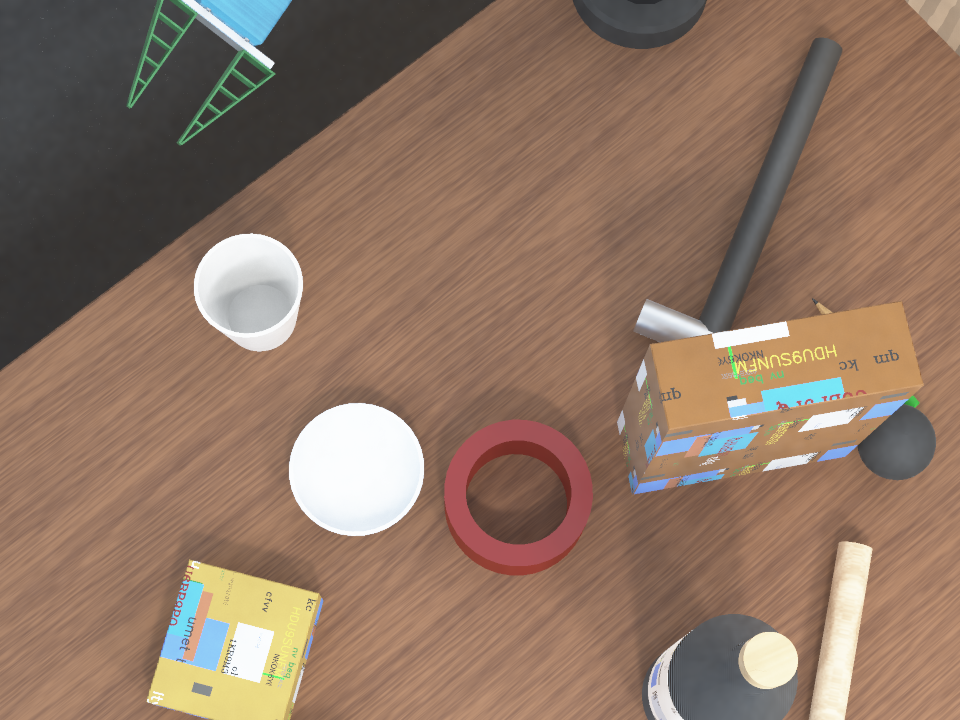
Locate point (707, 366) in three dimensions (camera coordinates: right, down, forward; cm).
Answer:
(14.3, 0.4, 104.5)

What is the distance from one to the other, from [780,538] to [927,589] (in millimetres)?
113

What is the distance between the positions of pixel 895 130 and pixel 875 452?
278 mm

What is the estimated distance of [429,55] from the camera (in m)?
1.336

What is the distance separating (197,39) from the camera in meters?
1.452

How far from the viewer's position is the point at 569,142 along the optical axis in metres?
1.318

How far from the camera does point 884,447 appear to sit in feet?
3.954

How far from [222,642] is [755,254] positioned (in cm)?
49.1

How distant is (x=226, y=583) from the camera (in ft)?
3.865

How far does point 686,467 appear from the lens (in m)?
1.174

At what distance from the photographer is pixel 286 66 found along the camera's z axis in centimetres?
162.1

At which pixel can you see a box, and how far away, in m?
(235, 646), 1.167 m

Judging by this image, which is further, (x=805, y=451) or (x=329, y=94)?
(x=329, y=94)

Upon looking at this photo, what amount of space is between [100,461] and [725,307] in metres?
0.483

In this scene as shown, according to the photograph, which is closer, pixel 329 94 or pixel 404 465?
pixel 404 465

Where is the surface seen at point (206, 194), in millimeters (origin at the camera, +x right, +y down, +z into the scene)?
(-285, -173, 1737)

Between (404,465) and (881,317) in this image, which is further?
(404,465)

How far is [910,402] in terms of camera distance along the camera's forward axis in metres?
1.256
